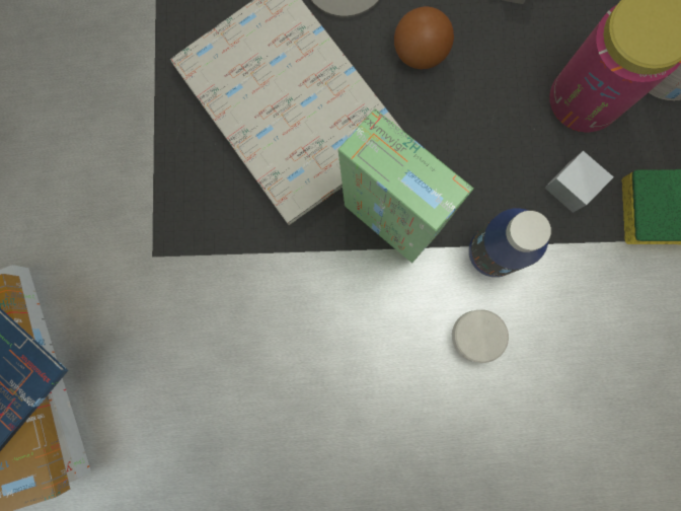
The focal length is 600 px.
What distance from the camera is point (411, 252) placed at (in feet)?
1.750

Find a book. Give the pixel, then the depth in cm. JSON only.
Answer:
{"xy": [280, 98], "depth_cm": 59.3}

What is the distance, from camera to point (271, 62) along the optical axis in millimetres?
599

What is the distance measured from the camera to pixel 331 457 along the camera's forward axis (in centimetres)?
56.1

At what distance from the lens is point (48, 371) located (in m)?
0.514

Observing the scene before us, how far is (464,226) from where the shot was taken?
1.917 ft

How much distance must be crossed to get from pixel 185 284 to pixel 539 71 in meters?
0.410

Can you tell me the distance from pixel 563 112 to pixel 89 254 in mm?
483

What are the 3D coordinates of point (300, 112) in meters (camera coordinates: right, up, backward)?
(-0.040, 0.142, -0.591)

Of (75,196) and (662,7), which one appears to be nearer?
(662,7)

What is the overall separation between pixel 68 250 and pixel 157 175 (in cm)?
11.8

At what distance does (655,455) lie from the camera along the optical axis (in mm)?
552

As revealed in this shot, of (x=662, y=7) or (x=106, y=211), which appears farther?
(x=106, y=211)

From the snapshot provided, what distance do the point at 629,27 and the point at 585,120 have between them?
0.114 m

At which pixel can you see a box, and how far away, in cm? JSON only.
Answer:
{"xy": [397, 186], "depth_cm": 40.2}

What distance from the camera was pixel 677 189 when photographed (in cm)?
55.4

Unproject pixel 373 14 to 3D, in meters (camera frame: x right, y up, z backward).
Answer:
(0.033, 0.247, -0.616)

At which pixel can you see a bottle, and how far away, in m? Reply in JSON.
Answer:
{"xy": [510, 242], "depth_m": 0.470}

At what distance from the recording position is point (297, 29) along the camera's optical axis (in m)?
0.602

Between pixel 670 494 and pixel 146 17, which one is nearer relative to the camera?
pixel 670 494
